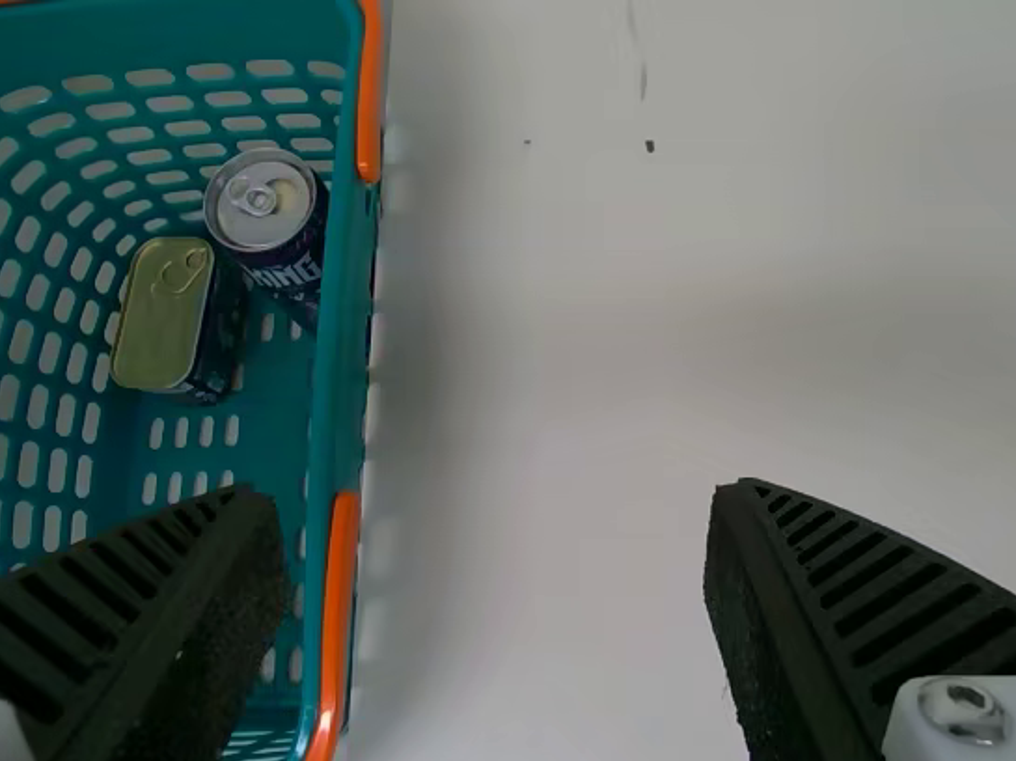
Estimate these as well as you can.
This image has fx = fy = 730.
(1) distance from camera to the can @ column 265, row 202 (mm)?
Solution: around 336 millimeters
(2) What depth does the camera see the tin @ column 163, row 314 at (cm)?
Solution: around 44.6 centimeters
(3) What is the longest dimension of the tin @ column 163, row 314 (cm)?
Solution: around 10.2 centimeters
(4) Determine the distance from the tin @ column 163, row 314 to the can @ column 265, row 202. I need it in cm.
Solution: around 15.6 centimeters
